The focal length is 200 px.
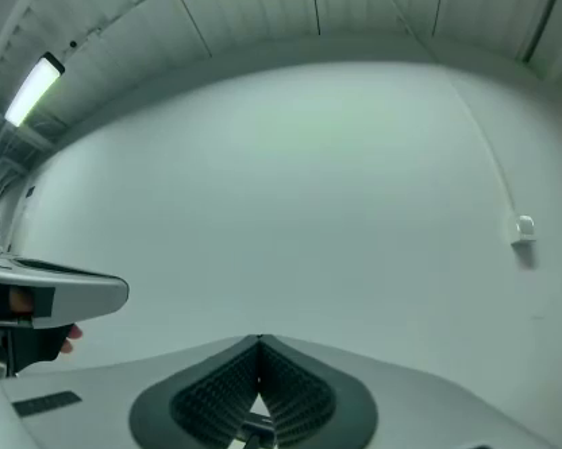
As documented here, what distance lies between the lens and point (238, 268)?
1.814ft

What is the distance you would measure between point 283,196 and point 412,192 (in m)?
0.37

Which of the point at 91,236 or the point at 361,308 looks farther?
the point at 91,236

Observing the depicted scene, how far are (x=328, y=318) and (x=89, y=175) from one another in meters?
1.47

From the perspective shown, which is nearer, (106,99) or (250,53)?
(250,53)

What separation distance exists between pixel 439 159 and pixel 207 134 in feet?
2.75

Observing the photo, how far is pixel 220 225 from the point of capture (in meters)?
0.61

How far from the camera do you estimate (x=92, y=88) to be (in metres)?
1.08

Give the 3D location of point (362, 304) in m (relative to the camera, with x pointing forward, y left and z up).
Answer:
(0.462, -0.201, -0.190)

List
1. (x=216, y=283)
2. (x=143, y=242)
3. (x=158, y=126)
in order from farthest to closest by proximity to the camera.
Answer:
1. (x=158, y=126)
2. (x=143, y=242)
3. (x=216, y=283)

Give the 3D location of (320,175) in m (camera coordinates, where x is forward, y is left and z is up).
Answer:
(0.599, -0.120, 0.145)

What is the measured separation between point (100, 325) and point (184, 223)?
569 mm

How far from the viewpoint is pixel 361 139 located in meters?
0.61

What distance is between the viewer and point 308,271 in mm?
514

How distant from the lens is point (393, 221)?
0.51 meters

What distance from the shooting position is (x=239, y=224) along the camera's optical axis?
0.60 m

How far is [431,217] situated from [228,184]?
2.011ft

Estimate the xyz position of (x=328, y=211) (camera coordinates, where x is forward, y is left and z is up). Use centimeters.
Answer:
(55.8, -13.2, 3.7)

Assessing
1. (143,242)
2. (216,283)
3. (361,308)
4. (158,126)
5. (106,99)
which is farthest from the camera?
(106,99)

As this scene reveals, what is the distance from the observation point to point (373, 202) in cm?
54.0

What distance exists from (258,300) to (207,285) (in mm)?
163

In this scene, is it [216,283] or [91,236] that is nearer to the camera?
[216,283]

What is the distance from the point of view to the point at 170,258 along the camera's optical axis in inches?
23.98
